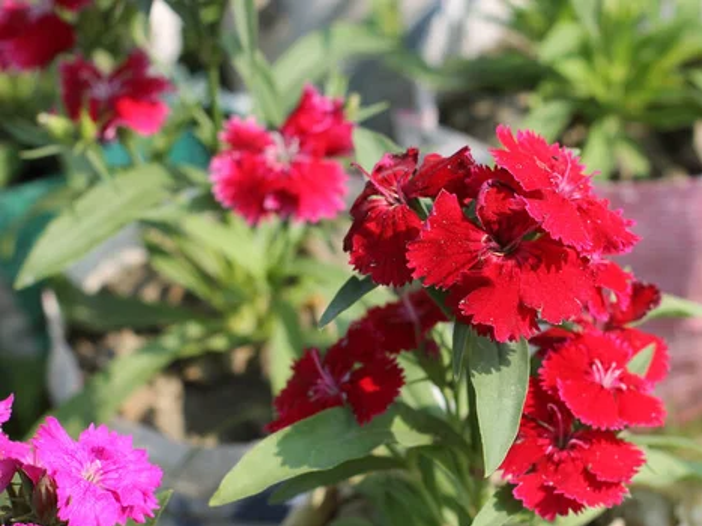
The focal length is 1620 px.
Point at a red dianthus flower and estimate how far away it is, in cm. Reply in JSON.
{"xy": [499, 265], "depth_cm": 43.8}
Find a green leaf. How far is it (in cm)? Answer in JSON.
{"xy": [304, 451], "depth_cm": 47.9}
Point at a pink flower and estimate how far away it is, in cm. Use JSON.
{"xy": [286, 163], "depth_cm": 57.8}
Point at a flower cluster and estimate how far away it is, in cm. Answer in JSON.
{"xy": [492, 235], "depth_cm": 44.3}
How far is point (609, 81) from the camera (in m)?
0.795
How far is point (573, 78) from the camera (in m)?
0.777
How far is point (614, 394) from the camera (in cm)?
47.8
